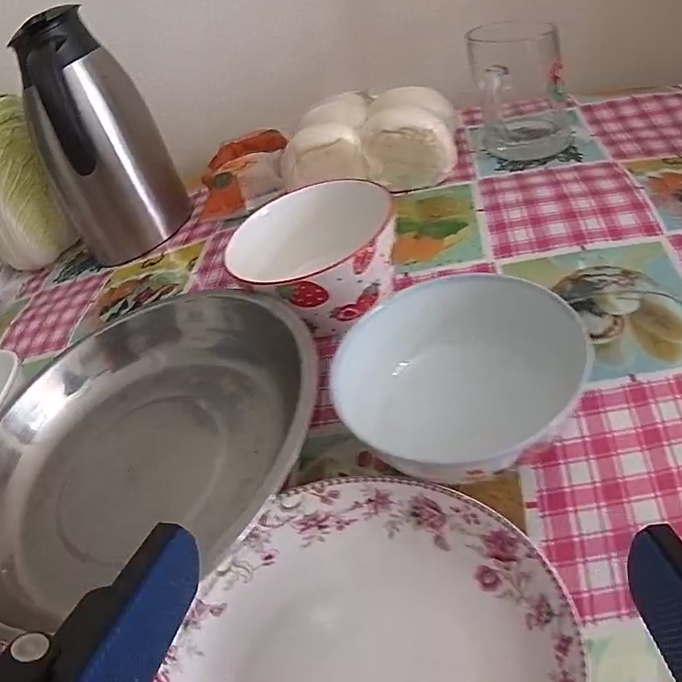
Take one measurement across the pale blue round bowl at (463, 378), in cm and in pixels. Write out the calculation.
Physical size ≈ 11.4 cm
Edges: (366, 445), (559, 297)
Apparent size = √((559 - 366)² + (445 - 297)²) = 243 px
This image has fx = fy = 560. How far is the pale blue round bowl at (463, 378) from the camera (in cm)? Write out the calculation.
Distance = focal length · physical size / apparent size = 560 · 11.4 / 243 = 26.3 cm
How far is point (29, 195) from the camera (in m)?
0.50
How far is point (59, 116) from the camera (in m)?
0.37
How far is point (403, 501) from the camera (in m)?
0.24
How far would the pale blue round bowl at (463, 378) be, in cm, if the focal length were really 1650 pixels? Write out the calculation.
Distance = focal length · physical size / apparent size = 1650 · 11.4 / 243 = 77.4 cm
